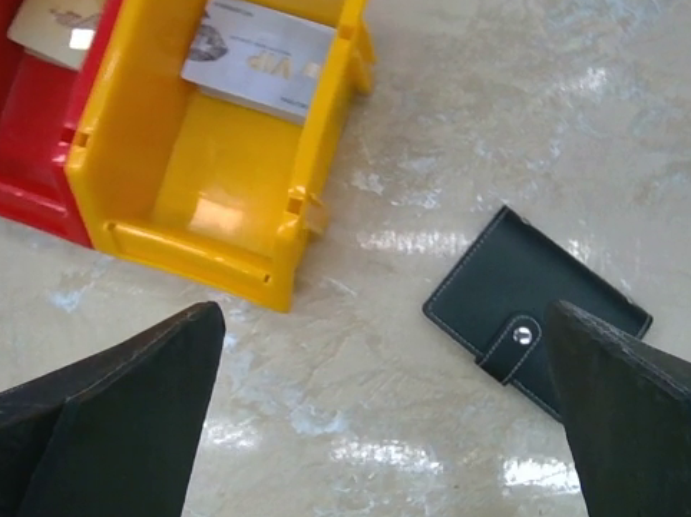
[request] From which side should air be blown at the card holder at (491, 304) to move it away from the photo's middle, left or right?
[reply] Left
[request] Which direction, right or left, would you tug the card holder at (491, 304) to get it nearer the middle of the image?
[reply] Left
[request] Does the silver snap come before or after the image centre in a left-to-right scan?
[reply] After
